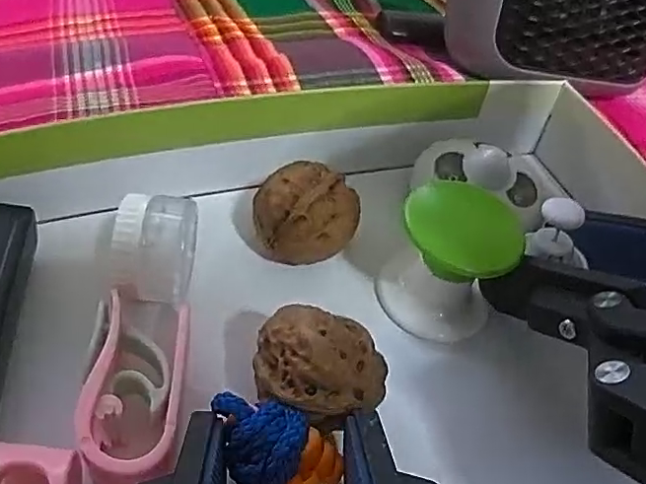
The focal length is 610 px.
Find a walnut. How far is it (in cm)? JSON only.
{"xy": [321, 362], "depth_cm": 12.3}
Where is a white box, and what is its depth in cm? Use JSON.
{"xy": [517, 459], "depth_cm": 14.1}
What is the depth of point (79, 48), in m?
0.24
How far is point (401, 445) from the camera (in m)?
0.14
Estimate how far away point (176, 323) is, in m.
0.14
